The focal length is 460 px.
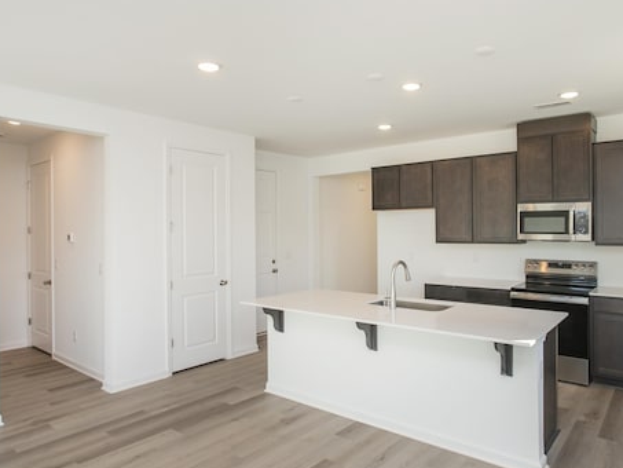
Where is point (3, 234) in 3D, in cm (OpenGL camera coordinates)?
(-368, 0, -597)

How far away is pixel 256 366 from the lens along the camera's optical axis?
4904 mm

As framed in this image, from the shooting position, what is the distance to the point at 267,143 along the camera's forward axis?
5.79m

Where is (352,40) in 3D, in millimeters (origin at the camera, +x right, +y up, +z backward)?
(243, 1116, -2593)

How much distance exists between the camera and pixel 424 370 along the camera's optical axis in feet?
10.1

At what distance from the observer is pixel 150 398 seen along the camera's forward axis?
414 centimetres

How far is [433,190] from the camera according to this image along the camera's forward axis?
517 cm

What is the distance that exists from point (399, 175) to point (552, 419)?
3280mm

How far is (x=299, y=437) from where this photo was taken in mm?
3238

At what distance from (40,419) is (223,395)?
1343 mm

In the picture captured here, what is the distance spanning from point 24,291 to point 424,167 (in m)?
5.17

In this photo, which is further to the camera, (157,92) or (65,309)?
(65,309)

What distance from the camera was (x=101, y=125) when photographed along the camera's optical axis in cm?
421

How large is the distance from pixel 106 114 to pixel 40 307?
9.51ft

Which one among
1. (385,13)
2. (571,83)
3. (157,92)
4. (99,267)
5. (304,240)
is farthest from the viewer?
(304,240)

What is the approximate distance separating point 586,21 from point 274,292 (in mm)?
5090

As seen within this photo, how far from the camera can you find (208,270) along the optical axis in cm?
502

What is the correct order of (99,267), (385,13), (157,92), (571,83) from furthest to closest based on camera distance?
1. (99,267)
2. (157,92)
3. (571,83)
4. (385,13)

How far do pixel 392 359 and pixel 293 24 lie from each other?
2.29 meters

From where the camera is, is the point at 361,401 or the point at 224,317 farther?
the point at 224,317

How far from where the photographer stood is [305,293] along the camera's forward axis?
4.17 meters

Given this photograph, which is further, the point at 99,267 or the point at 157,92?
the point at 99,267

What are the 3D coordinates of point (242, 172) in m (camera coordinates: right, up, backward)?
(-0.76, 0.70, -5.31)
